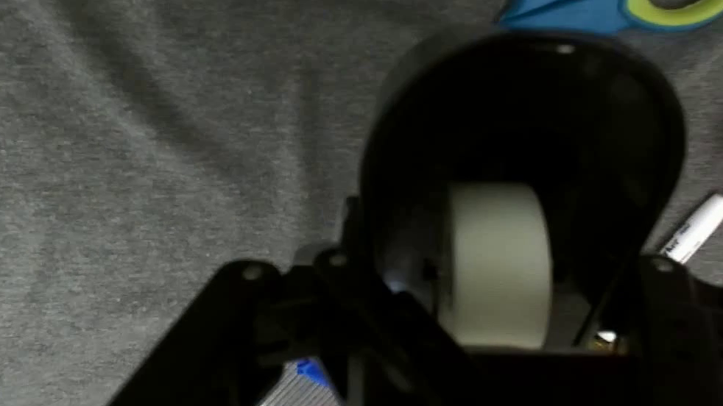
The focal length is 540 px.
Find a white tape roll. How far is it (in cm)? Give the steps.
Position in the image: (496, 303)
Edge pixels: (450, 261), (551, 270)
Span in pixels = √((551 − 450)² + (270 − 261)²) = 101 px
Actual span ≈ 2.1 cm
Distance = focal length × actual span / span in pixels = 540 × 2.1 / 101 = 11.2 cm
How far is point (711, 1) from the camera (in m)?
0.20
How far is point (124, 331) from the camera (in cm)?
26.2
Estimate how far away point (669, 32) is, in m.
0.21
